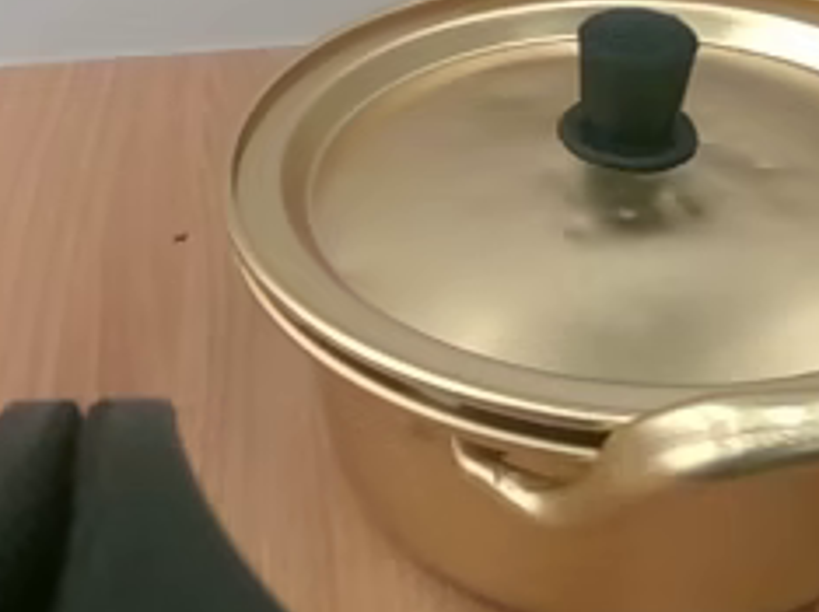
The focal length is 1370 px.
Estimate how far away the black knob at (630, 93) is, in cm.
27.2
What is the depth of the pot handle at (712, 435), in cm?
18.9
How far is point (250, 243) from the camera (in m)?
0.270
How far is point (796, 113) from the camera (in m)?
0.293
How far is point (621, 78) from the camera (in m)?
0.265
